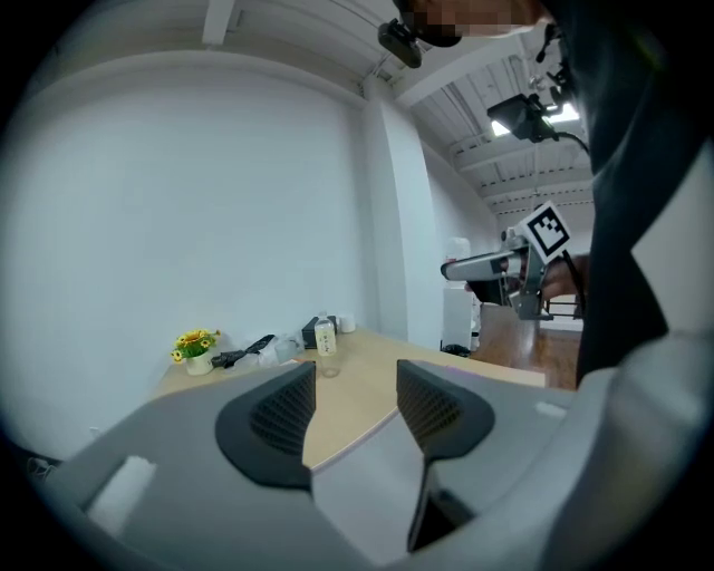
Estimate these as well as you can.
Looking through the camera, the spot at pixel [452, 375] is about 2.6 in away.
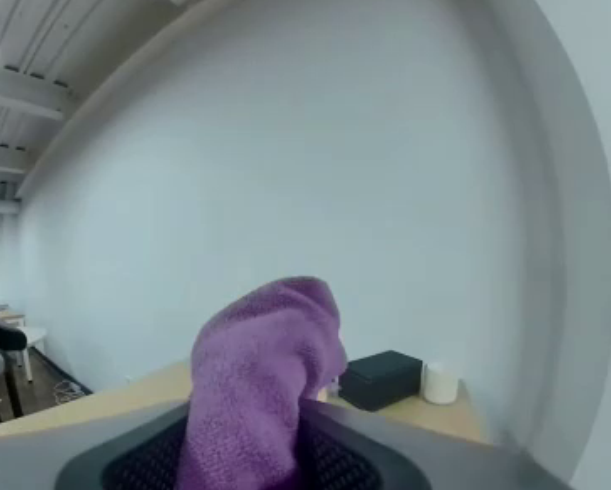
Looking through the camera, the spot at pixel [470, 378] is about 28.1 in away.
